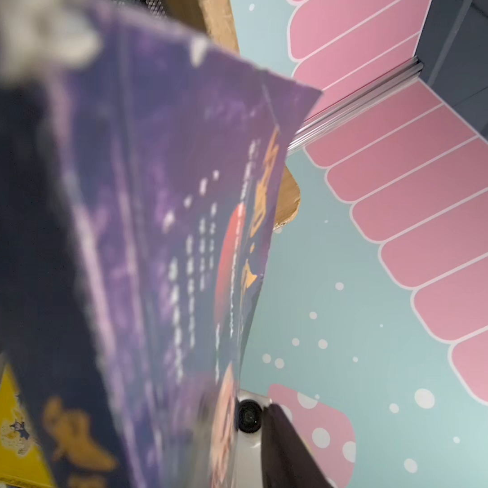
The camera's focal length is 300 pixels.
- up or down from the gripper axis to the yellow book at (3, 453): Down
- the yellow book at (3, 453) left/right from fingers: Left 22.7 cm
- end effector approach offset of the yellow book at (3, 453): 15.4 cm
